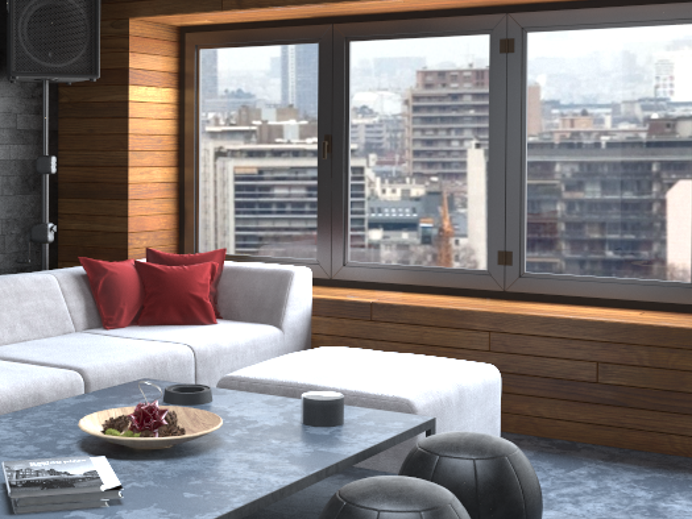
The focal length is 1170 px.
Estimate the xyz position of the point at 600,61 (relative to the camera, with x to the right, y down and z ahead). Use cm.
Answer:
(118, -92, 545)

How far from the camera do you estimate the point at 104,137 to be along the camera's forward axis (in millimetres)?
6282

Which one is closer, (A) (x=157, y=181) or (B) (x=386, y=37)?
(B) (x=386, y=37)

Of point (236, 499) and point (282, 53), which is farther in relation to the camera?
point (282, 53)

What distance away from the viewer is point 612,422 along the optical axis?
200 inches

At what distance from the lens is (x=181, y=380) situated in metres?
4.76

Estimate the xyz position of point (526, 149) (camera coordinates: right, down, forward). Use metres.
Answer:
(0.86, -0.53, 5.66)

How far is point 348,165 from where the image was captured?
611 centimetres

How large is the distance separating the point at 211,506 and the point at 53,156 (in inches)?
142

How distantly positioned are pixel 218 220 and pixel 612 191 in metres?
2.21

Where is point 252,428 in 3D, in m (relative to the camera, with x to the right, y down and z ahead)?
(-0.27, 0.49, 3.43)

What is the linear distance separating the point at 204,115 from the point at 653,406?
2934 millimetres

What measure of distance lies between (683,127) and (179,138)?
278 cm

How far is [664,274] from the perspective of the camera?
540cm

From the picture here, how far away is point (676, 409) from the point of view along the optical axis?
4.95 meters

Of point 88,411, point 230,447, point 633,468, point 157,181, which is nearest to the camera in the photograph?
point 230,447

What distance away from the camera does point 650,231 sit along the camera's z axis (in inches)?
213

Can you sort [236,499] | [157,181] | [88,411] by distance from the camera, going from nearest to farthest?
[236,499]
[88,411]
[157,181]

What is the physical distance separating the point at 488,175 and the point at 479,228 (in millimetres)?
264

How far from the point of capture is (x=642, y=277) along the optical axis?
17.9 ft

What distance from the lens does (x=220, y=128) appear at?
6483 mm

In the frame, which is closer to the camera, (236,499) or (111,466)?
(236,499)

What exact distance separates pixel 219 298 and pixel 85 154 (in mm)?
1331
